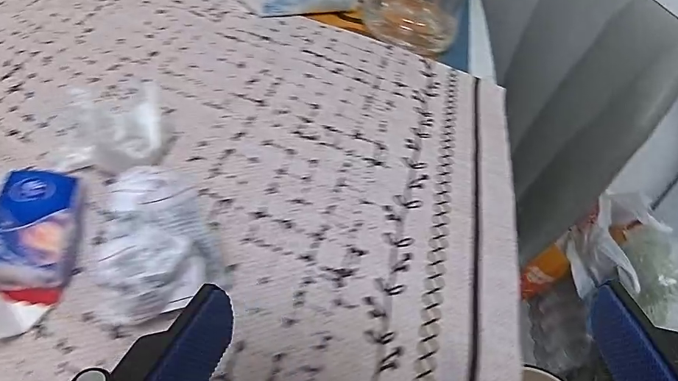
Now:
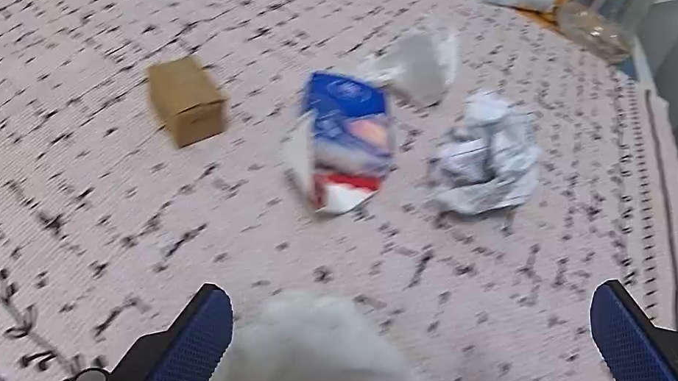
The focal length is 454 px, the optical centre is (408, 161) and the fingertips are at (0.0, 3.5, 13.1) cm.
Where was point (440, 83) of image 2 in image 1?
[127, 158]
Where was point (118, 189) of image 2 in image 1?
out of view
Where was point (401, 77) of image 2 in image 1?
[94, 156]
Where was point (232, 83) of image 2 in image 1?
out of view
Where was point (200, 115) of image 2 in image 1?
out of view
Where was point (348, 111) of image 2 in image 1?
[22, 217]
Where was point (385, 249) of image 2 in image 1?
[59, 370]
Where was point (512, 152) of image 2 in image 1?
[153, 251]
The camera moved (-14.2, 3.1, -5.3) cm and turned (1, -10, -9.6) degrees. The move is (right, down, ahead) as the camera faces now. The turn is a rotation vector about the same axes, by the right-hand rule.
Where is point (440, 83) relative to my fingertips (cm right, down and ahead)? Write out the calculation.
In image 1: (127, 158)
Lens distortion: too large to triangulate
Depth by eye ≈ 30.9 cm
Right of the camera = (x - centre x) * depth / focal length = (440 - 408) * 30.9 / 454 = 2.2 cm
Down from the camera = (y - centre y) * depth / focal length = (83 - 161) * 30.9 / 454 = -5.3 cm
Offset = (right, down, depth) - fingertips = (2.2, -5.3, 30.9) - (0.0, 3.5, 13.1) = (2.2, -8.8, 17.8) cm
Between the fingers? no
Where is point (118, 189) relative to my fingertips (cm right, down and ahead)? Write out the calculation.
In image 1: out of view, so can't triangulate
Depth by eye ≈ 19.4 cm
Right of the camera ≈ -14.5 cm
Down from the camera ≈ 1.4 cm
Offset = (right, down, depth) - fingertips = (-14.5, 1.4, 19.4) - (0.0, 3.5, 13.1) = (-14.5, -2.1, 6.3) cm
Between the fingers? no
